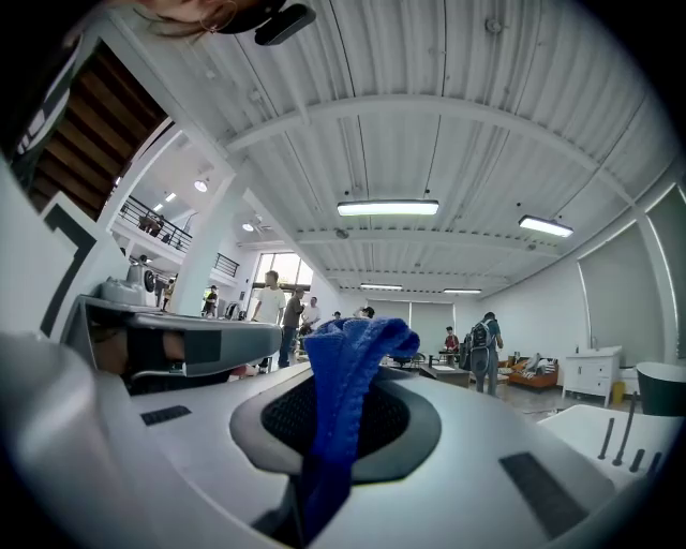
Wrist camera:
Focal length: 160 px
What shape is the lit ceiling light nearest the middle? It is a long, narrow rectangle.
Which is nearer to the camera, would you say: the spot at pixel x=345, y=374 or pixel x=432, y=228? the spot at pixel x=345, y=374
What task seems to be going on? Handling a blue cloth.
If I'm looking through this camera, how far away is pixel x=237, y=275? 622 centimeters
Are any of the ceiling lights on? Yes, several are lit.
